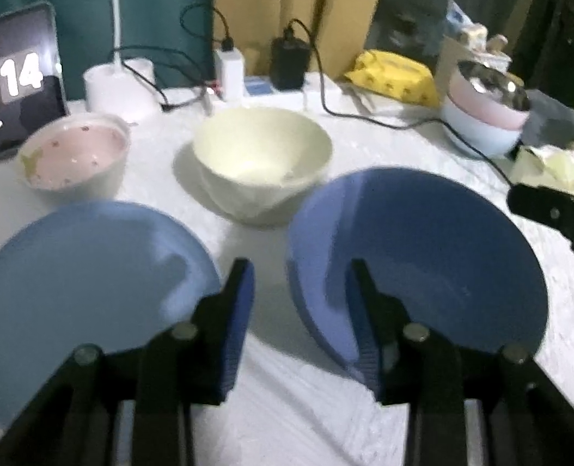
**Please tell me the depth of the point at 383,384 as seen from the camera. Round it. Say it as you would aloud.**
Seven centimetres.

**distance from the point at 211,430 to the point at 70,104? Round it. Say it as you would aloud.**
Forty-five centimetres.

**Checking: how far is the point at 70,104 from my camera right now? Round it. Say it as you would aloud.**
Thirty-eight centimetres.

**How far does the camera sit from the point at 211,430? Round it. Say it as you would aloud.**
Eighteen centimetres.

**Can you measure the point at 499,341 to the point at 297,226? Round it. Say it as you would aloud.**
Fifteen centimetres.

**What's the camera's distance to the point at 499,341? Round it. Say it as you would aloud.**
Eighteen centimetres.

